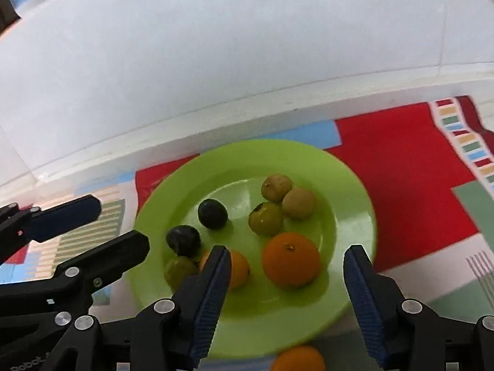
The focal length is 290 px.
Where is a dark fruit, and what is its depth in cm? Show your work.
Position in the image: (212, 213)
Opposite edges: (198, 207), (227, 221)
Apparent size = √((227 − 198)² + (221 − 207)²) = 32 px
Actual size ≈ 2.9 cm
Depth = focal length × actual size / apparent size = 290 × 2.9 / 32 = 26.3 cm
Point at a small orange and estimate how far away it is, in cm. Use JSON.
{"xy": [297, 369], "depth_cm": 14.2}
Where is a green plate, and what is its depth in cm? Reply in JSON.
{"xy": [263, 319], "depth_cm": 18.1}
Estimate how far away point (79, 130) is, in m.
0.28
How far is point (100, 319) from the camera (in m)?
0.20
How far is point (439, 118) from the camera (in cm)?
31.1
